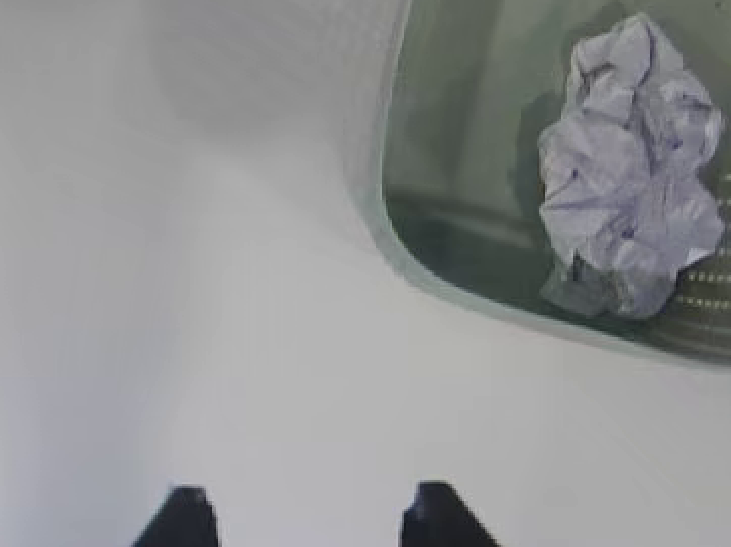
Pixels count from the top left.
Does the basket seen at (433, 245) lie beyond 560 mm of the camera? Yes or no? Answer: no
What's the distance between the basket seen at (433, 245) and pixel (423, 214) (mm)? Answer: 12 mm
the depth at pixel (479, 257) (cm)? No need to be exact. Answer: 38 cm
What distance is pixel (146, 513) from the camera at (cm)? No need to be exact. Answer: 36 cm
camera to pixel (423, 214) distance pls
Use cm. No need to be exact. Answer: 38 cm
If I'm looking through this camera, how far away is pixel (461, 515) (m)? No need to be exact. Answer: 0.11 m
